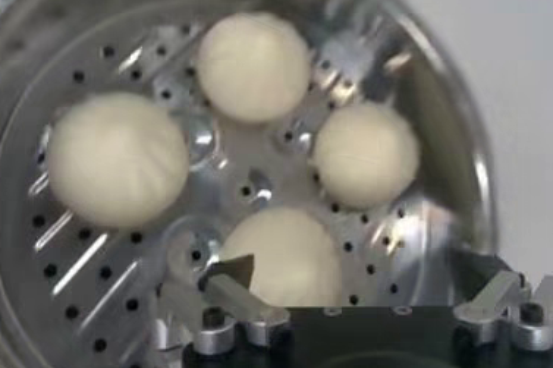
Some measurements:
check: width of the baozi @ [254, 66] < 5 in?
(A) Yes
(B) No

A

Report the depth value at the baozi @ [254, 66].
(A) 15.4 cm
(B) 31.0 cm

B

